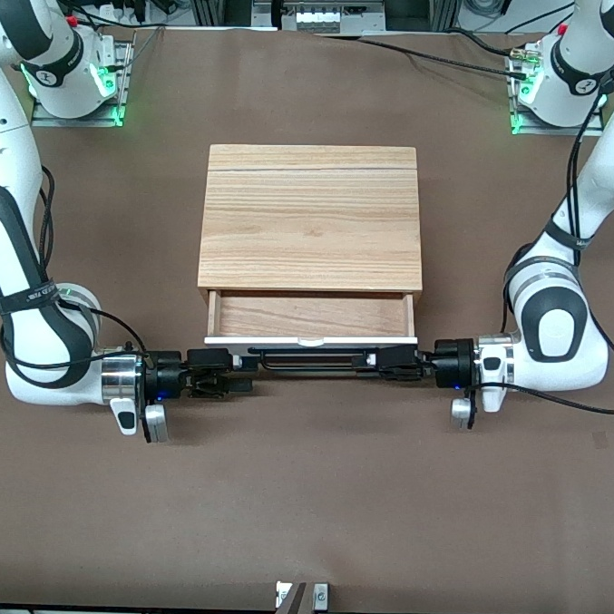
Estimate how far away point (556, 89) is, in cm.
119.6
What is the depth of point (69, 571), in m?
0.980
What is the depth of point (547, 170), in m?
1.220
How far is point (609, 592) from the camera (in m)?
0.968
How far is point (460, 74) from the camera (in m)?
1.309
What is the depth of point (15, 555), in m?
0.987
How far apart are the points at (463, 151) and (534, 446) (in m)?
0.616
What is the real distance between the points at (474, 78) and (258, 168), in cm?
62.0
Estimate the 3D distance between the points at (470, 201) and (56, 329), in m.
0.837
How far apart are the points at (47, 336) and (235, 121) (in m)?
0.725
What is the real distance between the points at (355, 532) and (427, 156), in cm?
76.1
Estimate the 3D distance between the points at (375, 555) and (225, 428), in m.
0.336
